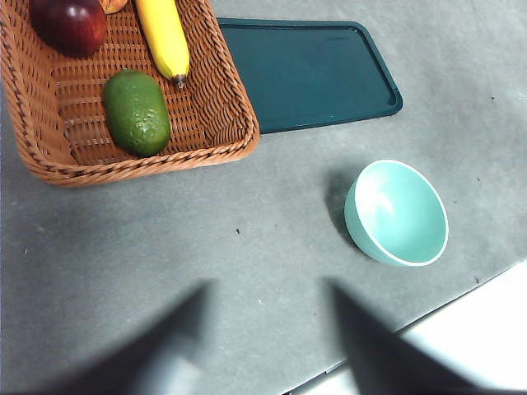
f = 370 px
If the arm slides the banana to the left in the image, does that move it away from or toward the dark red fruit at (70,23)?
a: away from b: toward
b
Suppose a robot drags the banana a little to the right. Relative to the image, is that toward the centre or away from the centre?
a: toward the centre b: away from the centre
a
